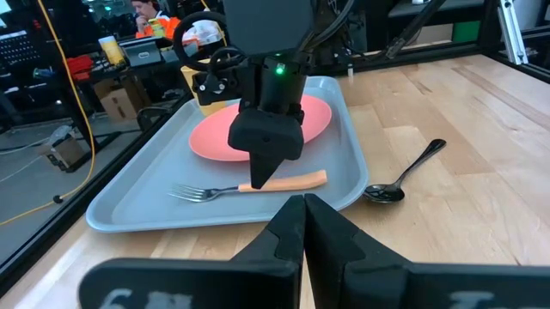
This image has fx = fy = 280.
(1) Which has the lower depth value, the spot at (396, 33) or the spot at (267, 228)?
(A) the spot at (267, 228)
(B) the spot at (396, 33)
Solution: A
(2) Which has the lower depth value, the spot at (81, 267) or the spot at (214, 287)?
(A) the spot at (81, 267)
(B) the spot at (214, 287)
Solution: B
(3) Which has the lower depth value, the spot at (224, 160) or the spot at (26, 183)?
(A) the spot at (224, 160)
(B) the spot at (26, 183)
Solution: A
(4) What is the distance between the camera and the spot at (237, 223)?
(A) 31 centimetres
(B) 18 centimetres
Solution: A
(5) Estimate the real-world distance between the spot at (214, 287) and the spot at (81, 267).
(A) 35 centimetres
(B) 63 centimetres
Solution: A
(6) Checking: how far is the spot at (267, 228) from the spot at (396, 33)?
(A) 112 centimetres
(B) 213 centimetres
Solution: A
